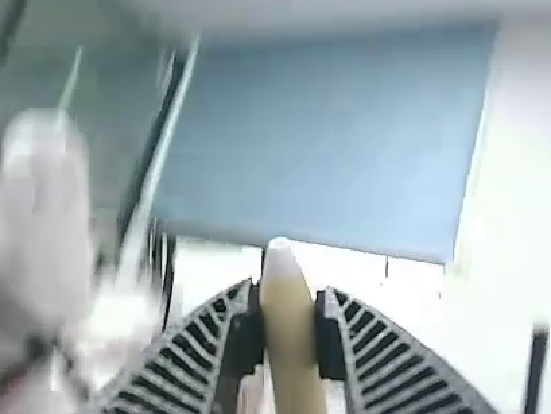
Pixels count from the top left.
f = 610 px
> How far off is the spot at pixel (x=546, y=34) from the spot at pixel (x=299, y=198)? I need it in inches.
46.0 in.
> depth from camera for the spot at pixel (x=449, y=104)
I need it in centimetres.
221.8 cm.
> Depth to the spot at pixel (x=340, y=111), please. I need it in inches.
101.5 in.
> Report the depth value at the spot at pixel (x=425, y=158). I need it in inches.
88.1 in.
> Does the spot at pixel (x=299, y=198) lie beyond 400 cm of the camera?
No.
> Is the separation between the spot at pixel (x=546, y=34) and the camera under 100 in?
Yes.
